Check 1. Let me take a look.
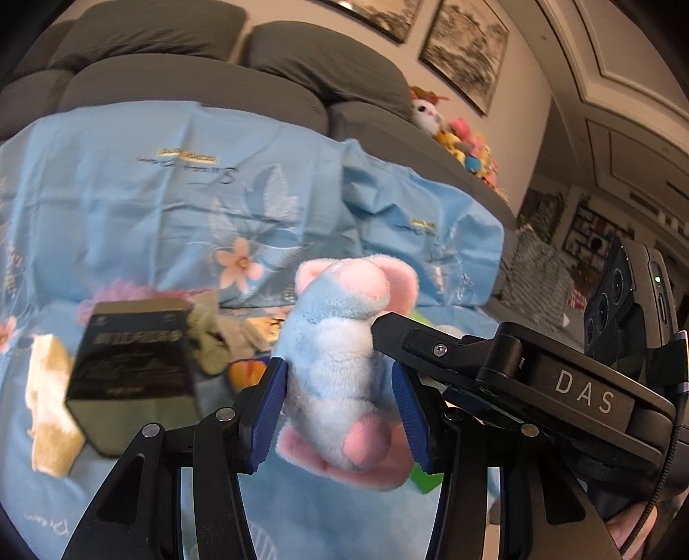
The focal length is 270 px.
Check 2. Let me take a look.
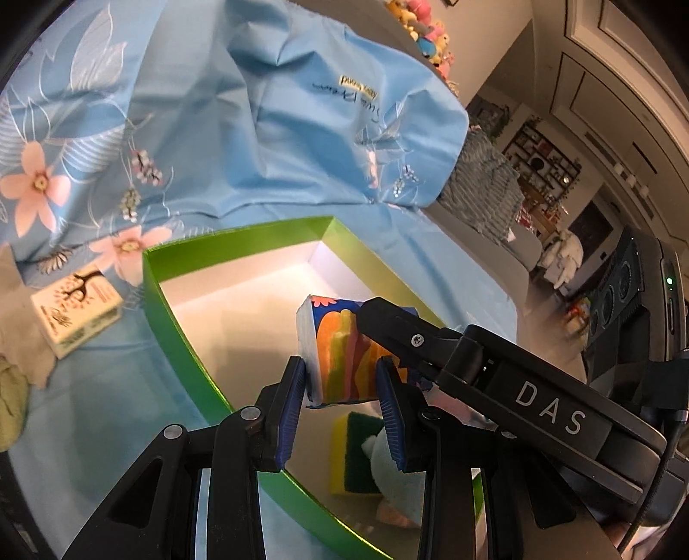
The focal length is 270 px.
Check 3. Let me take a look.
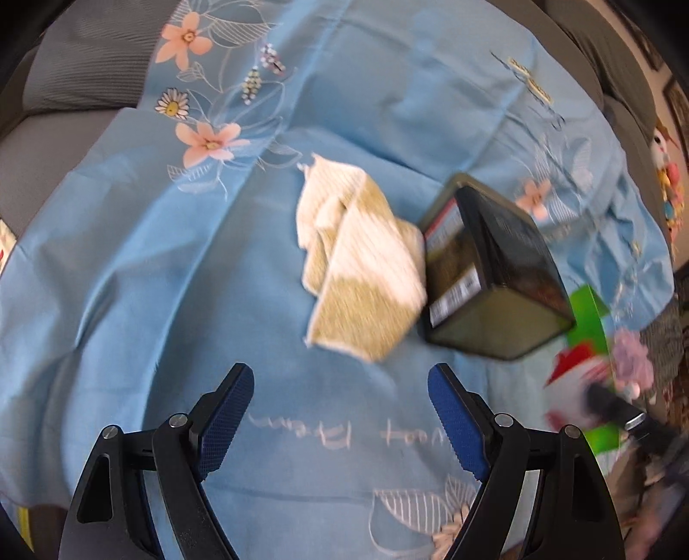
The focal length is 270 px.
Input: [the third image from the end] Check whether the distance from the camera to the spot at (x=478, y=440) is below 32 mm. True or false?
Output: False.
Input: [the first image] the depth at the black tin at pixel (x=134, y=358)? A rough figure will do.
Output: 164 mm.
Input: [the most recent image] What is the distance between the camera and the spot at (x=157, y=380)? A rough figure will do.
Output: 125 mm.
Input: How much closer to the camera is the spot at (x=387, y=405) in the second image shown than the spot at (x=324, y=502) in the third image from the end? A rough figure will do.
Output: 102 mm.
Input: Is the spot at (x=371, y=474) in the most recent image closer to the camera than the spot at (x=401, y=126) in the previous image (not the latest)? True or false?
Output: True.
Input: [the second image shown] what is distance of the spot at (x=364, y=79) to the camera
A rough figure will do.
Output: 314 mm.
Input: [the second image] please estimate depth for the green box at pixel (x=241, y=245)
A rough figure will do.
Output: 199 mm.
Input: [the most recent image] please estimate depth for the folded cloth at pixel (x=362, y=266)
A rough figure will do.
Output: 199 mm.
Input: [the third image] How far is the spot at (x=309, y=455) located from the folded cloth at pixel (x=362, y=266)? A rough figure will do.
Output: 138 mm.
